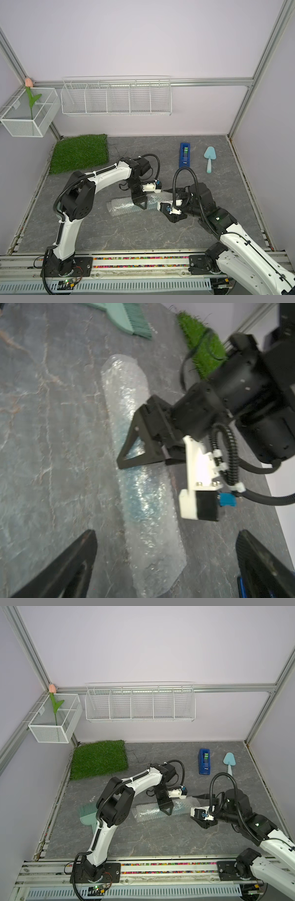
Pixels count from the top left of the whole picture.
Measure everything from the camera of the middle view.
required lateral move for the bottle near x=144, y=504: Left
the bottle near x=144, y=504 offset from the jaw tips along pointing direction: 4 in
